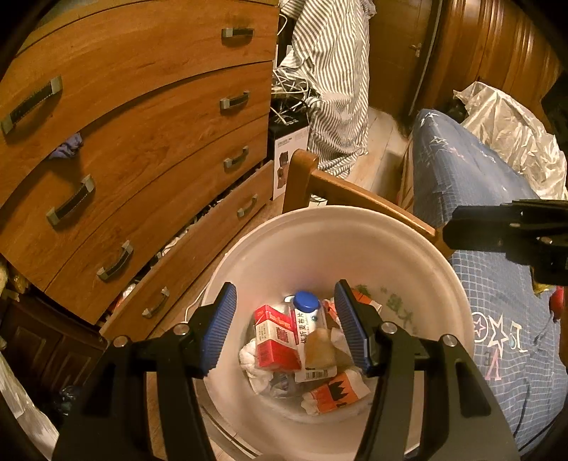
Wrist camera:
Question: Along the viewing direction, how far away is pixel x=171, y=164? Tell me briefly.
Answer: 15.5 in.

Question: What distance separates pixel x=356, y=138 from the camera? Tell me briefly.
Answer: Around 47.6 in.

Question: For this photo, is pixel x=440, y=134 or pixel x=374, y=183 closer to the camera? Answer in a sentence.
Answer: Pretty sure it's pixel x=440, y=134.

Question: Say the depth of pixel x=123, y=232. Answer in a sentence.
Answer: It's 13.8 in away.

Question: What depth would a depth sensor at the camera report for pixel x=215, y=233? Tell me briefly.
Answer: Somewhere near 25.8 in.

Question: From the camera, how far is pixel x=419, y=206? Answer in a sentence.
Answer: It's 18.0 in away.

